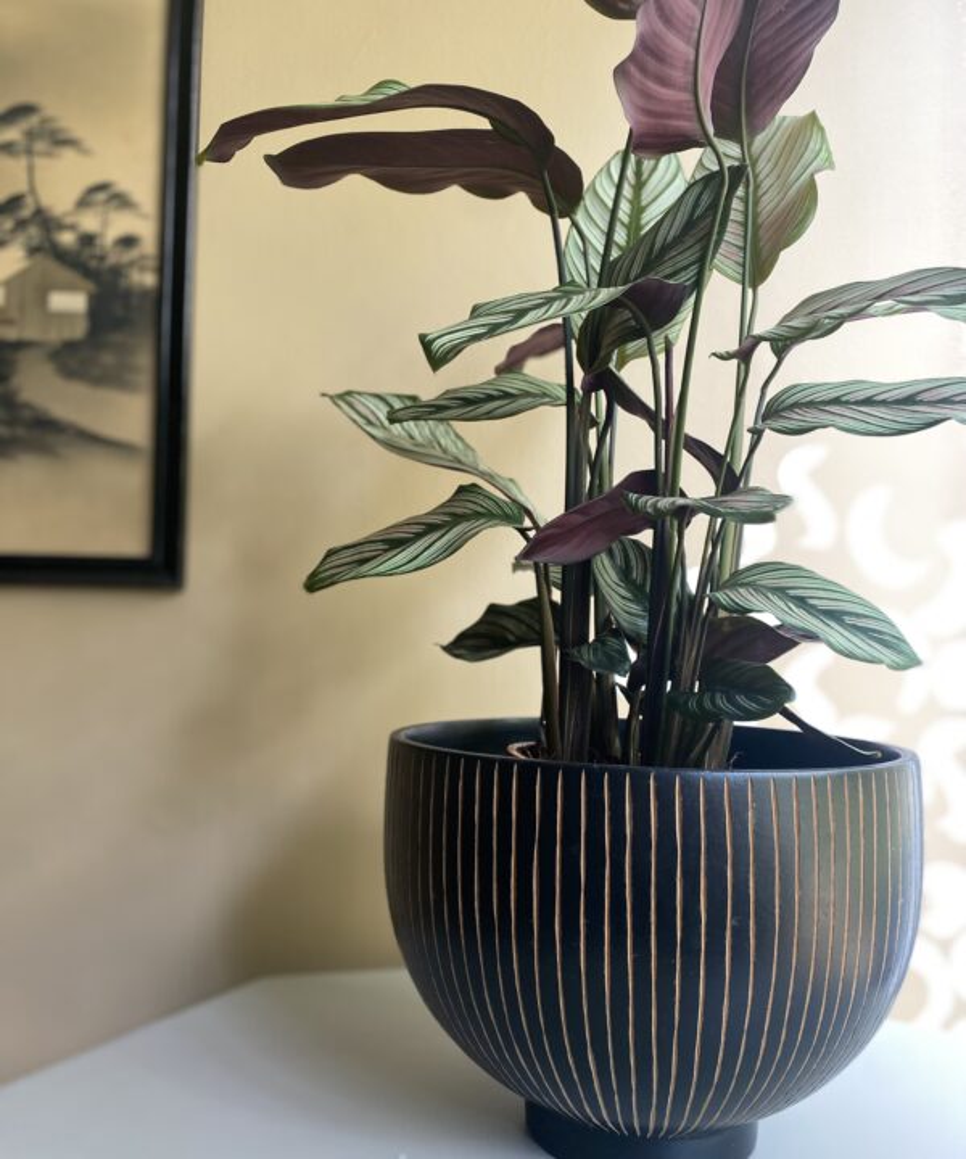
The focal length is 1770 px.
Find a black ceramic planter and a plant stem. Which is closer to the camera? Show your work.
Black ceramic planter: at (652, 929), depth ≈ 74.2 cm
Plant stem: at (577, 572), depth ≈ 84.1 cm
Comparison: 74.2 < 84.1
Closer to the camera: black ceramic planter
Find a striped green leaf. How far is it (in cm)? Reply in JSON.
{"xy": [417, 538], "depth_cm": 84.6}
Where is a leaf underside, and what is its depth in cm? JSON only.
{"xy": [499, 631], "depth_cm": 91.0}
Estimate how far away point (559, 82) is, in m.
1.09
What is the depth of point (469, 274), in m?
1.09
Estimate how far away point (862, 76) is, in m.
1.09
